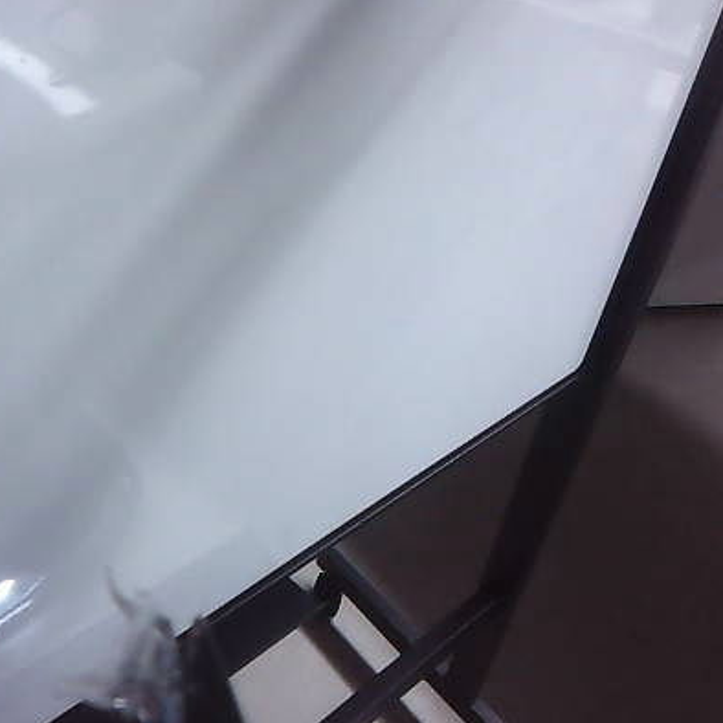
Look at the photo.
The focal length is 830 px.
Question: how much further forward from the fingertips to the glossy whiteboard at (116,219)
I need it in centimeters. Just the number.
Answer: 22.0

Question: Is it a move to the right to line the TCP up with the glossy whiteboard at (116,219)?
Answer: no

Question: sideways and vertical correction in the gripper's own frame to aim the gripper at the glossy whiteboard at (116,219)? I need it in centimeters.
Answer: 4.4 left and 3.7 down

